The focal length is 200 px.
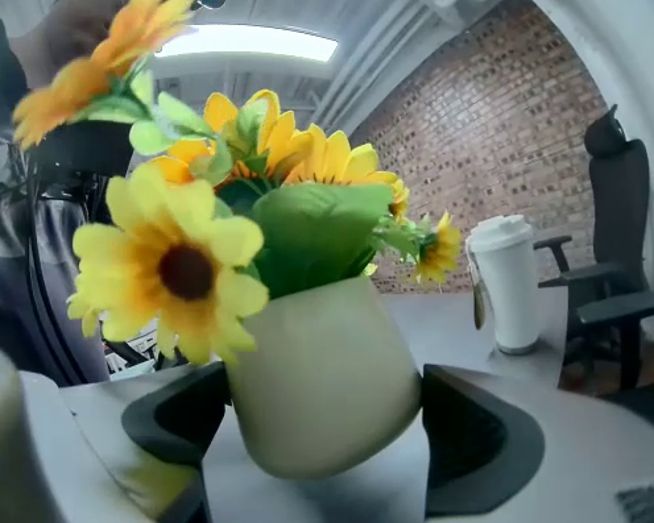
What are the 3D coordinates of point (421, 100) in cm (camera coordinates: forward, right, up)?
(145.0, 87.1, 148.4)

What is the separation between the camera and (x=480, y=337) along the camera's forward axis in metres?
0.285

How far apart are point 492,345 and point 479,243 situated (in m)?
0.176

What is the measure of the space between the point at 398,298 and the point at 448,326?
296 millimetres

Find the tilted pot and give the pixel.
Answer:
[318, 373]

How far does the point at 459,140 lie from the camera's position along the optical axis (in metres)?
1.338

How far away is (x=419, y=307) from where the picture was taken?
0.520 m

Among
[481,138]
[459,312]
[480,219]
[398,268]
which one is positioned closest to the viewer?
[459,312]

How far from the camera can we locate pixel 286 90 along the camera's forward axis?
1855 mm

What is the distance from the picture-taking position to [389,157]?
78.16 inches

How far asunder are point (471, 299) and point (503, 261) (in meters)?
0.296

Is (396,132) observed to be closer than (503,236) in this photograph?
No

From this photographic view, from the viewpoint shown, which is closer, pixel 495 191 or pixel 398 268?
pixel 495 191

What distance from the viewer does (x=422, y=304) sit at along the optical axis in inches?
21.00

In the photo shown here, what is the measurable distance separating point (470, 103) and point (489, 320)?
5.876ft

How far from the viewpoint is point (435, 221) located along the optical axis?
1.803 m

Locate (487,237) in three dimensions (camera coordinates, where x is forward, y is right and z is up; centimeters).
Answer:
(21.0, 20.0, 3.0)

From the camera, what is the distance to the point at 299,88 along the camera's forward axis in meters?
1.897
